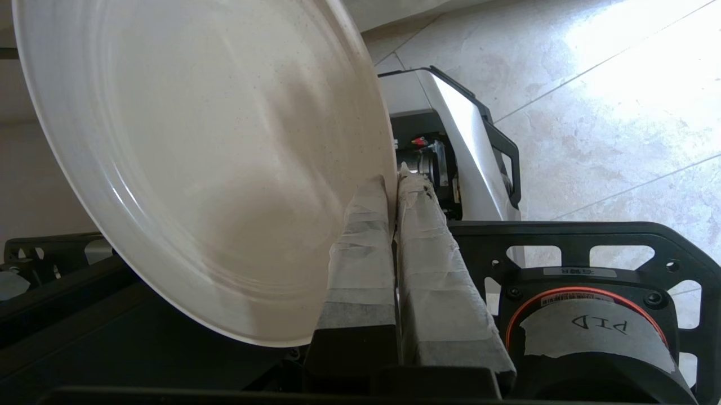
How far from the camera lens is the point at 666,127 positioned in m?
0.872

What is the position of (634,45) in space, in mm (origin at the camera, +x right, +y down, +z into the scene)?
(637, -373, 843)

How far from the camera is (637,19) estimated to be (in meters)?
0.831

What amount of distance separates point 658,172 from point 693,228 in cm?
17.2

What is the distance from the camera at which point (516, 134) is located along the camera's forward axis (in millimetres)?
1002

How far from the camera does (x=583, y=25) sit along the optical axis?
0.865 meters

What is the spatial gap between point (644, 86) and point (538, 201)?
0.372 meters

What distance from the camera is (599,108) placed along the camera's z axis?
91.0 centimetres

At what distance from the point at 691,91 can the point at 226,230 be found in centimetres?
108.3

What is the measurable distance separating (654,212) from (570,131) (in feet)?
0.992

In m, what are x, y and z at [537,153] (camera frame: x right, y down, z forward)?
(0.481, -0.138, 1.001)

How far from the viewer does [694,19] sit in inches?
31.62

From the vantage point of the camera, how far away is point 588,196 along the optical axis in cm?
98.8

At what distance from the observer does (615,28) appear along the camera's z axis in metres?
0.846

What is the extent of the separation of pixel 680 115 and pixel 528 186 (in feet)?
1.220

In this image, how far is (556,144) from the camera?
3.198ft

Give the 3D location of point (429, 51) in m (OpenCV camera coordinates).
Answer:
(0.183, -0.430, 1.015)

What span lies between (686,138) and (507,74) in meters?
0.448

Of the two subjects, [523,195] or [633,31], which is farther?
[523,195]
